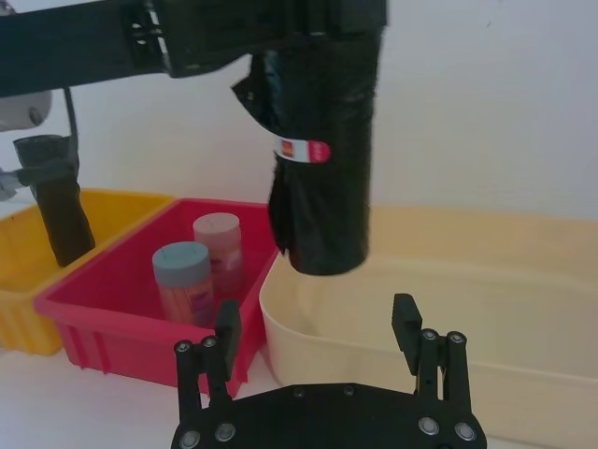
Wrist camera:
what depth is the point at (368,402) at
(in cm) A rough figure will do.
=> About 11 centimeters.
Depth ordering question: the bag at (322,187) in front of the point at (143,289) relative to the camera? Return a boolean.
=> True
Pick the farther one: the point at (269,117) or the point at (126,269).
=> The point at (126,269).
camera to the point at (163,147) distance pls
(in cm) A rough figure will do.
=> About 56 centimeters.
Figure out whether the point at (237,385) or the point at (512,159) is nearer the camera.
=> The point at (237,385).
